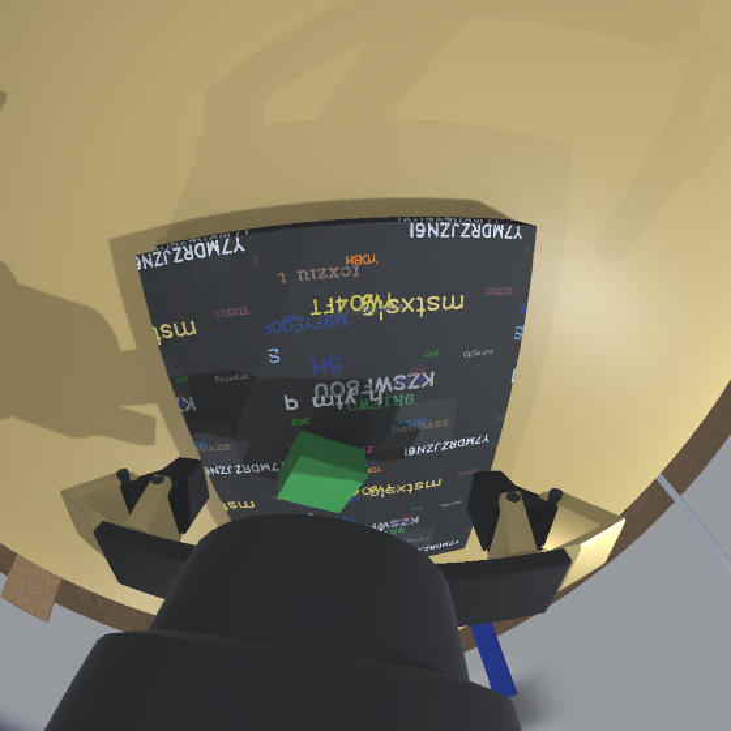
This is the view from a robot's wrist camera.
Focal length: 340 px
(1) Find the distance between the book at (347,358) and the block at (321,473).
Solution: about 3.9 cm
(2) Compare the depth of the point at (615,393) and the point at (85,210); which is closer to the camera?
Solution: the point at (85,210)
(3) Please tell me the depth of the book at (347,358) as seen from the camera.
Solution: about 10.4 cm
